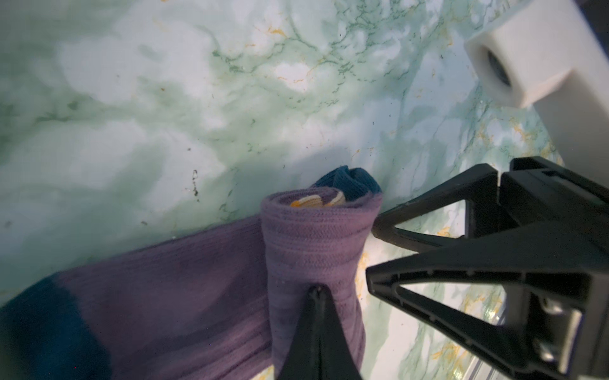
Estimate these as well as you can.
<question>How far into the scene is the point at 161,103, counting from the camera? Answer in a sentence.</question>
<answer>The point at 161,103 has a depth from the camera of 9.9 cm.</answer>
<question>How far into the scene is the point at 68,233, counting from the camera? Answer in a sentence.</question>
<answer>The point at 68,233 has a depth from the camera of 8.5 cm.</answer>
<question>How far into the scene is the point at 79,34, counting from the camera? Answer in a sentence.</question>
<answer>The point at 79,34 has a depth from the camera of 8.6 cm.</answer>
<question>How far into the scene is the point at 300,99, counting from the camera? Answer in a sentence.</question>
<answer>The point at 300,99 has a depth from the camera of 13.0 cm.</answer>
<question>How far into the scene is the point at 570,116, counting from the camera? Answer in a sentence.</question>
<answer>The point at 570,116 has a depth from the camera of 8.0 cm.</answer>
